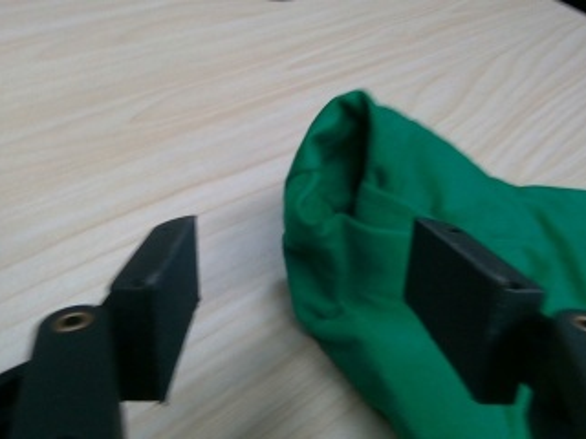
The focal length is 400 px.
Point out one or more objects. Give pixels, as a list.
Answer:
- bunched hem [339,183]

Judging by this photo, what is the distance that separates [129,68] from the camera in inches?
8.31

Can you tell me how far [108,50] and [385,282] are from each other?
199mm

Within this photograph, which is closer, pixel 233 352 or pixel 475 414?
pixel 475 414

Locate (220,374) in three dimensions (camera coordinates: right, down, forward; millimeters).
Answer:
(-23, 49, 125)

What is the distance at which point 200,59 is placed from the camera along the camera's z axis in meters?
0.23

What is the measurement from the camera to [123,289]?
2.50 inches

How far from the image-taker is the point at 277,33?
26.1cm

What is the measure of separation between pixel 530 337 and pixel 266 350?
8.3 cm

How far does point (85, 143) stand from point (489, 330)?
171 mm

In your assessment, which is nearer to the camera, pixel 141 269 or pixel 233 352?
pixel 141 269

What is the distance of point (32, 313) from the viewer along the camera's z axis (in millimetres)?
124

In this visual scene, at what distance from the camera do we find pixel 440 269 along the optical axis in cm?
8.6

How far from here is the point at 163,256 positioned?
0.07 meters

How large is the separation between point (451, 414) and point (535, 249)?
0.346ft

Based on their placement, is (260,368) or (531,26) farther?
(531,26)

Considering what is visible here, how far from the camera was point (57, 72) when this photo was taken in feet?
0.65

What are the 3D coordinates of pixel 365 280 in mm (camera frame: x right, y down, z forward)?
(22, 19, 126)
